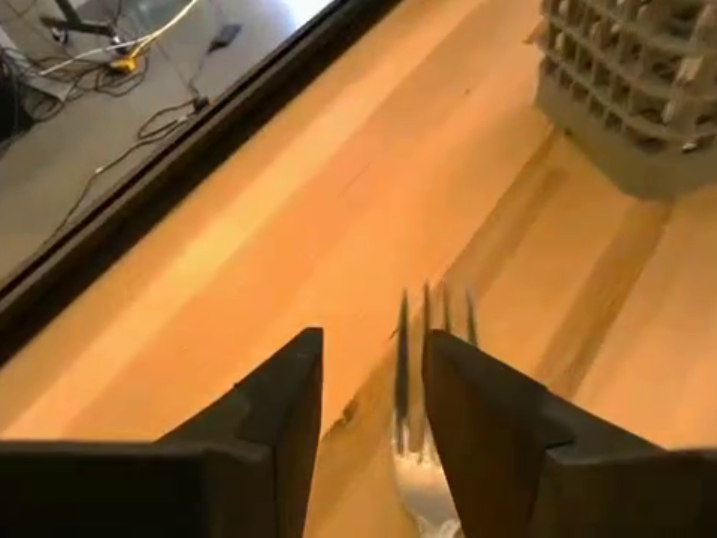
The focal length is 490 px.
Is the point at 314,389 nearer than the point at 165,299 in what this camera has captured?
Yes

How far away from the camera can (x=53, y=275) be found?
21.6 centimetres

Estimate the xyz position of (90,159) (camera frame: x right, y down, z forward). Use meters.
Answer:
(-0.941, -0.385, 1.626)

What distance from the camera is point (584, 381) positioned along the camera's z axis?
0.550ft

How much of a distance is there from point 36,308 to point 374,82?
8.23 inches

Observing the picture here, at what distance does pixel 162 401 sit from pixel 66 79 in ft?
7.70

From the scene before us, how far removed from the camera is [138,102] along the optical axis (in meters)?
1.80

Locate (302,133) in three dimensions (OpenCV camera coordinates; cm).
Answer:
(-3.0, -7.2, 25.7)

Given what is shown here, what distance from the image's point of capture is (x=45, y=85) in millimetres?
1941

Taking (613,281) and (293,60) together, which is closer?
(613,281)

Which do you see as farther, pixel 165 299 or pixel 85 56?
pixel 85 56

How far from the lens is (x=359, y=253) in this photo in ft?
0.68

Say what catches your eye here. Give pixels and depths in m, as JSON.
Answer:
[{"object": "fork", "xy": [421, 481], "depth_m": 0.152}]

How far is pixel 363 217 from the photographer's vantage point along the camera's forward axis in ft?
0.71

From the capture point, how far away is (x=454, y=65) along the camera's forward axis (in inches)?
10.56

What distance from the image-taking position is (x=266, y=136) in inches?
10.29

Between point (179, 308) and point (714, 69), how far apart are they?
0.21m

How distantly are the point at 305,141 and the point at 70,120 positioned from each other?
6.513ft
